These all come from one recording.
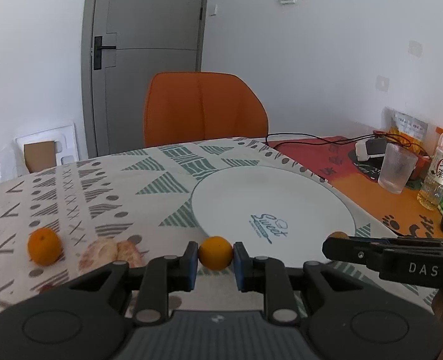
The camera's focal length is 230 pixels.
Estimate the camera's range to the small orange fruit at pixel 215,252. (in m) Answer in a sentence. The depth of the small orange fruit at pixel 215,252 is 0.13 meters.
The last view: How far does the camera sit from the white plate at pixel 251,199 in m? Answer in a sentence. The range from the camera to the white plate at pixel 251,199 is 0.33 meters.
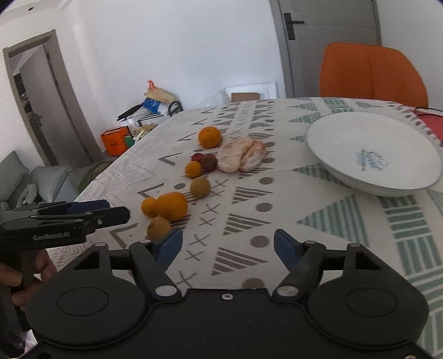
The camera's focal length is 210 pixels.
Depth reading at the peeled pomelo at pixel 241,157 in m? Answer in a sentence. The z-distance from the camera to the peeled pomelo at pixel 241,157 is 0.30 meters.
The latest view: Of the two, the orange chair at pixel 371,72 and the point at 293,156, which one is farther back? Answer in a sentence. In terms of distance to the camera, between the orange chair at pixel 371,72 and the point at 293,156 the larger belongs to the orange chair at pixel 371,72.
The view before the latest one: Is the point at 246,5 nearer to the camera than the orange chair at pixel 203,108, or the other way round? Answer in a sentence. Between the orange chair at pixel 203,108 and the point at 246,5, the lens is nearest to the orange chair at pixel 203,108.
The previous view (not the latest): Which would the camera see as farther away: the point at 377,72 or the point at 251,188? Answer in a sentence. Between the point at 377,72 and the point at 251,188, the object deeper in the scene is the point at 377,72.
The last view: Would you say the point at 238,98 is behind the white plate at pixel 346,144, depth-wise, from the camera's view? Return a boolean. true
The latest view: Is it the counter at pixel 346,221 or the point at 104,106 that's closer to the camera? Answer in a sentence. Measured from the camera, the closer of the counter at pixel 346,221 and the point at 104,106 is the counter at pixel 346,221.
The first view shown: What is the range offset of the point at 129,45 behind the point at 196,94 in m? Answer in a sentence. The camera's distance to the point at 129,45 is greater than its distance to the point at 196,94 by 0.51 meters.
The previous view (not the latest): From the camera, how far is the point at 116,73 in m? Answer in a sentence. The camera is separated from the point at 116,73 by 1.34 meters.
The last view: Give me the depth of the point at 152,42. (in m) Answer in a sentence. The point at 152,42 is at a depth of 1.53 meters.
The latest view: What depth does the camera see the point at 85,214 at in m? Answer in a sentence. As far as I can tell, the point at 85,214 is 0.15 meters from the camera.
